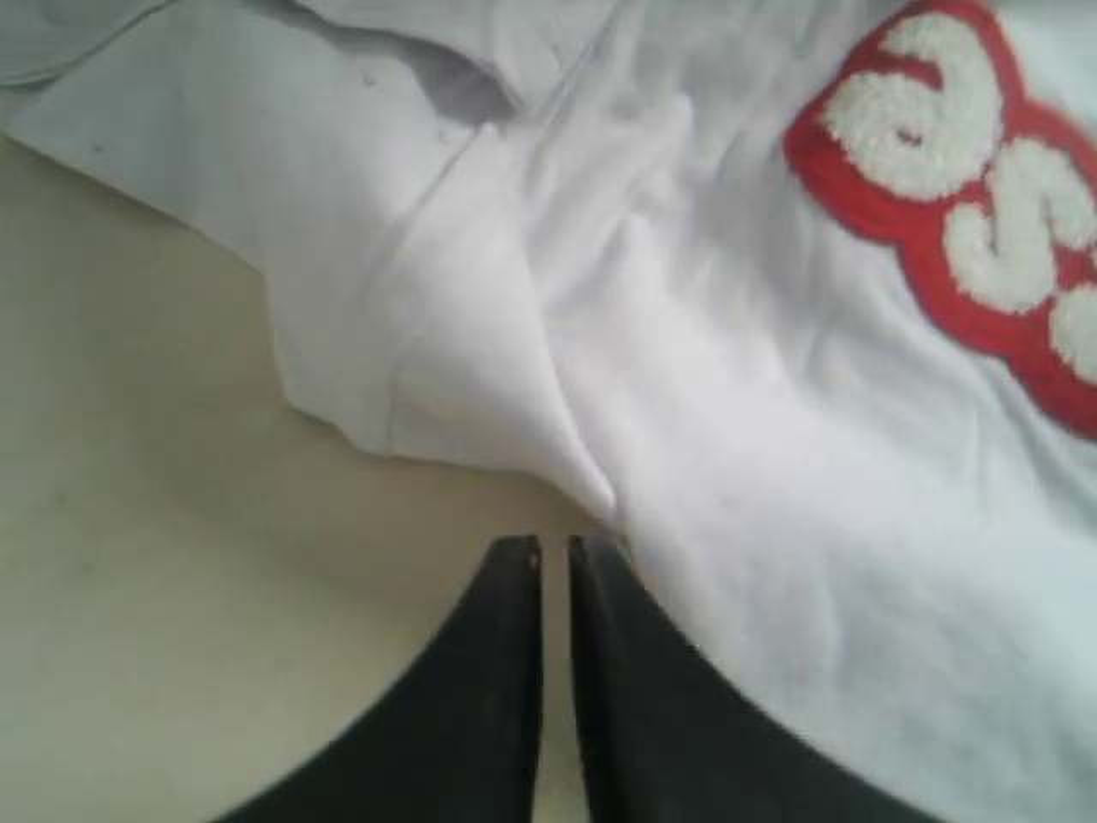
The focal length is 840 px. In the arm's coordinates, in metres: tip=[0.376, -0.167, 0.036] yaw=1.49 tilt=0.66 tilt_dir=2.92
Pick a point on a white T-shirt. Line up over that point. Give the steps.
White T-shirt: pixel (751, 290)
Spot straight below the gripper: (521, 609)
Offset right in the picture ≈ 0.055 m
Offset up in the picture ≈ 0.075 m
Picture right, in the arm's axes = (cos(yaw), sin(yaw)) = (cos(1.49), sin(1.49)) = (0.081, 0.997)
Picture up, in the arm's axes = (-sin(yaw), cos(yaw)) = (-0.997, 0.081)
Move = offset right × picture right + offset up × picture up = 0.055 × (0.081, 0.997) + 0.075 × (-0.997, 0.081) = (-0.070, 0.061) m
Target = tip + move = (0.376, -0.167) + (-0.070, 0.061) = (0.306, -0.106) m
Distance to move = √((-0.070)² + 0.061²) = 0.093 m
Lined up before the move (within 0.02 m)? 0.093 ≥ 0.02, so no
